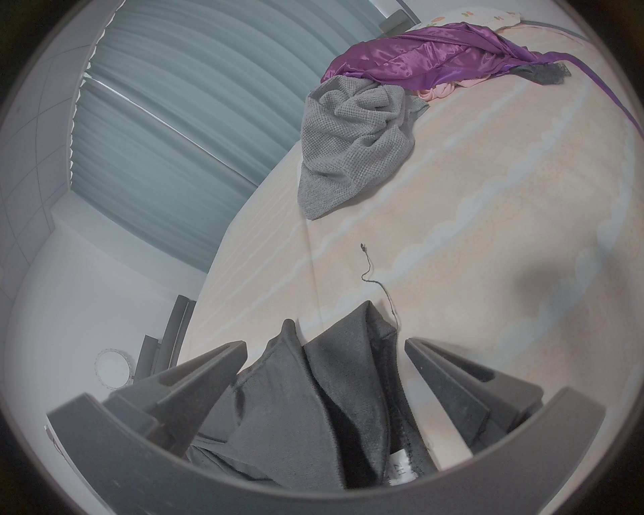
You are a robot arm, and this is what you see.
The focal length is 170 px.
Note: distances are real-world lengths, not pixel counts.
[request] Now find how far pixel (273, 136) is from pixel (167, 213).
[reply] approx. 145.8 centimetres
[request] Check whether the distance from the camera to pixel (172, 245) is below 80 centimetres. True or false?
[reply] false
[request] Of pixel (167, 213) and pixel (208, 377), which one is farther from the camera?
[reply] pixel (167, 213)
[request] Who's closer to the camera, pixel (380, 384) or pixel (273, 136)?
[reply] pixel (380, 384)
